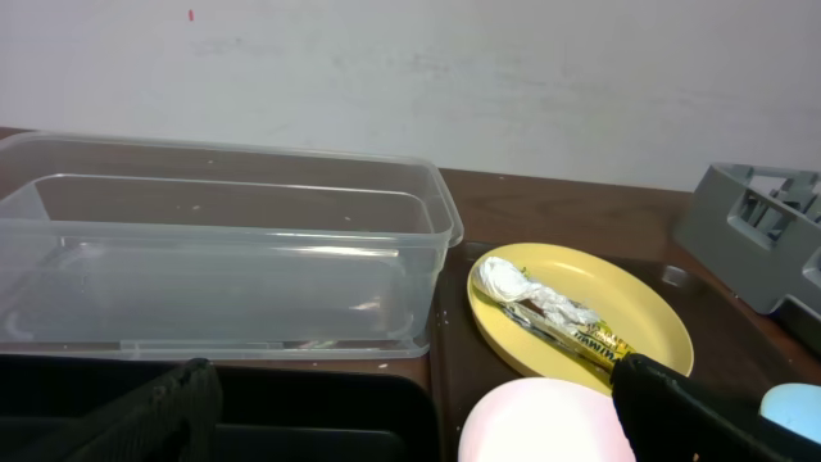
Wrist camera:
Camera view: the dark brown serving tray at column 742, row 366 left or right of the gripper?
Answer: Right
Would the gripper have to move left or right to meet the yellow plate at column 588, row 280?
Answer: Right
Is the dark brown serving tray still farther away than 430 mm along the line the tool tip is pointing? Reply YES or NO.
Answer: NO
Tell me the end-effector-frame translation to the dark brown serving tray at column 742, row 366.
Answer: Right by 278 mm, then down by 183 mm, then forward by 193 mm
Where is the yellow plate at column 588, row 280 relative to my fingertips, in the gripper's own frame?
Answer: Right by 172 mm, then down by 151 mm, then forward by 277 mm
